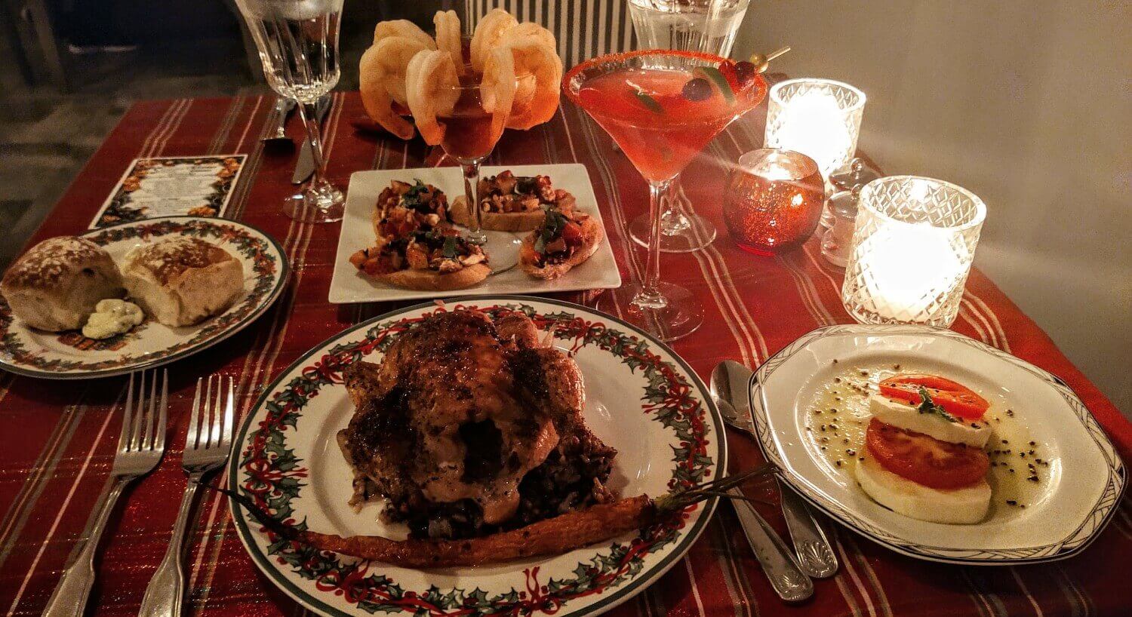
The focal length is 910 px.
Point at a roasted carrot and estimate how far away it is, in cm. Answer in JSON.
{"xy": [507, 542], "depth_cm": 42.5}
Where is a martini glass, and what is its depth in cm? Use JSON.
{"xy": [660, 149], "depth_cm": 57.9}
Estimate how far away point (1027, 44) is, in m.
0.763
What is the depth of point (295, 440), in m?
0.487
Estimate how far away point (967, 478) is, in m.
0.438
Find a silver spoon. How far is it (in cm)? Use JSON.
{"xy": [792, 505], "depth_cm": 45.3}
